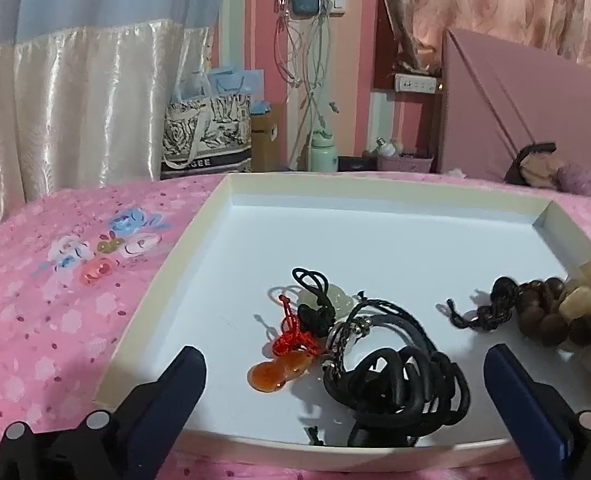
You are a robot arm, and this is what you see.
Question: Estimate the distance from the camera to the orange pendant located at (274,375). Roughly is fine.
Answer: 6 inches

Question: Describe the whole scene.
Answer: A shallow white tray sits on a pink floral surface, holding coiled black cords, an orange pendant with red cord, and brown beads at the right. Two dark gripper fingers reach in from the bottom corners. Behind it are a pale curtain, a patterned bag, a striped wall and hanging cables.

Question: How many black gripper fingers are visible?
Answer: Two

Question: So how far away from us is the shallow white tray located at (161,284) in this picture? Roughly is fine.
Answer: 8 inches

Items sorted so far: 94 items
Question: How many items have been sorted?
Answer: 94 items

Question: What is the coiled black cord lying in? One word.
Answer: Tray

